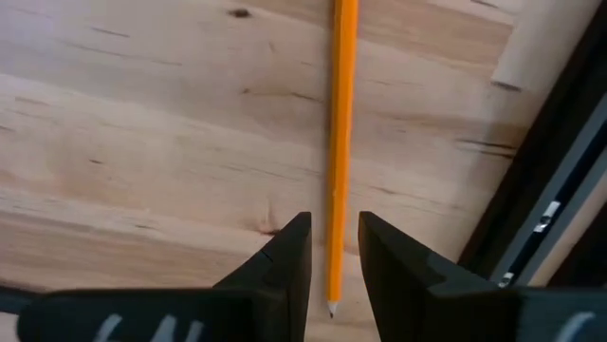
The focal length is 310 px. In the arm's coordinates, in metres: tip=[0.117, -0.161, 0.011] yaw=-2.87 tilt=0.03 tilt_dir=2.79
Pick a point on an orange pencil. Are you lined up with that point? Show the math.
Orange pencil: at (338, 142)
Going straight down, the gripper lands at: (331, 189)
Offset right in the picture ~ 0.002 m
Offset up in the picture ~ 0.021 m
Picture right, in the arm's axes = (cos(yaw), sin(yaw)) = (cos(-2.87), sin(-2.87)) = (-0.963, -0.268)
Picture up, in the arm's axes = (-sin(yaw), cos(yaw)) = (0.268, -0.963)
Move = offset right * picture right + offset up * picture up = 0.002 * (-0.963, -0.268) + 0.021 * (0.268, -0.963) = (0.004, -0.021) m
New position = tip + move = (0.117, -0.161) + (0.004, -0.021) = (0.121, -0.182) m
Distance to move = sqrt(0.004**2 + (-0.021)**2) = 0.021 m
Lined up (within 0.02 m)? 0.021 >= 0.02, so no
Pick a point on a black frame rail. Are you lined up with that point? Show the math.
Black frame rail: at (550, 190)
Going straight down, the gripper lands at: (331, 189)
Offset right in the picture ~ 0.087 m
Offset up in the picture ~ 0.005 m
Picture right, in the arm's axes = (cos(yaw), sin(yaw)) = (cos(-2.87), sin(-2.87)) = (-0.963, -0.268)
Picture up, in the arm's axes = (-sin(yaw), cos(yaw)) = (0.268, -0.963)
Move = offset right * picture right + offset up * picture up = 0.087 * (-0.963, -0.268) + 0.005 * (0.268, -0.963) = (-0.082, -0.028) m
New position = tip + move = (0.117, -0.161) + (-0.082, -0.028) = (0.035, -0.189) m
Distance to move = sqrt((-0.082)**2 + (-0.028)**2) = 0.087 m
Lined up (within 0.02 m)? 0.087 >= 0.02, so no
